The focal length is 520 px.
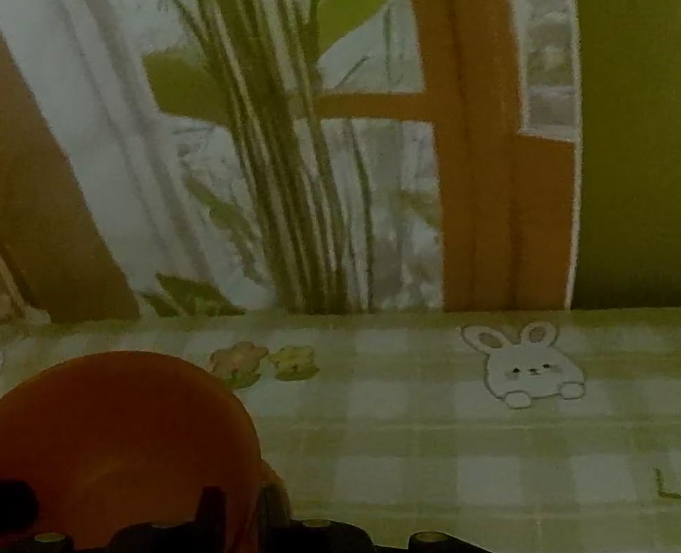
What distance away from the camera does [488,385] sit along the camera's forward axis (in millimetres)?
322

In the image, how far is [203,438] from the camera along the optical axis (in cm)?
16.9

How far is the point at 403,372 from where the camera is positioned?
0.341m

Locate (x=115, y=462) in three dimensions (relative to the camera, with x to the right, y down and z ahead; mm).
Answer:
(-84, 68, 177)

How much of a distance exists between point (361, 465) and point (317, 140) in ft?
0.729

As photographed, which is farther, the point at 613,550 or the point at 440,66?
the point at 440,66

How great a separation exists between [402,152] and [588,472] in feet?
0.779

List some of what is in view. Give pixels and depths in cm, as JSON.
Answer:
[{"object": "tablecloth", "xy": [477, 462], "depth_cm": 27.1}]

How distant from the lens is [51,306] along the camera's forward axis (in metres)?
0.486

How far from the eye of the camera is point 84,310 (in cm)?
48.8

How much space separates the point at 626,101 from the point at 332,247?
260 mm

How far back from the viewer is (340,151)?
0.373 metres

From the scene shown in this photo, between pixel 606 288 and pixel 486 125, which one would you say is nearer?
pixel 486 125

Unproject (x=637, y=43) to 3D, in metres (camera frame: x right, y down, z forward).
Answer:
(0.212, -0.170, 0.302)

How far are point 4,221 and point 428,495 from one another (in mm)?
423

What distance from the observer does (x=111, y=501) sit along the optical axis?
0.169 m

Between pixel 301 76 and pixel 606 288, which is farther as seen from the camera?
pixel 606 288

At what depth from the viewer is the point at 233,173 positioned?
1.274 feet
